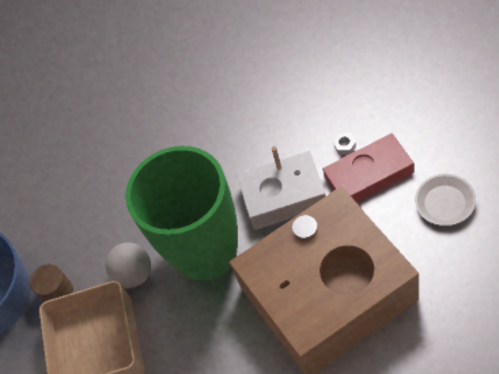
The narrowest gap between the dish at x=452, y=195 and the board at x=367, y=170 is 0.017m.
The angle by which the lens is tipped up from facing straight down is 33°.
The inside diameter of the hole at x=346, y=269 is 0.046m.
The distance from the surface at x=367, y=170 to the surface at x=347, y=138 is 0.047m.
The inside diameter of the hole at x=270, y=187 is 0.022m.
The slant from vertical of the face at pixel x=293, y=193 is 90°.
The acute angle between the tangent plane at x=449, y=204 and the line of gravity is 90°.
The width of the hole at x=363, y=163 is 0.021m.
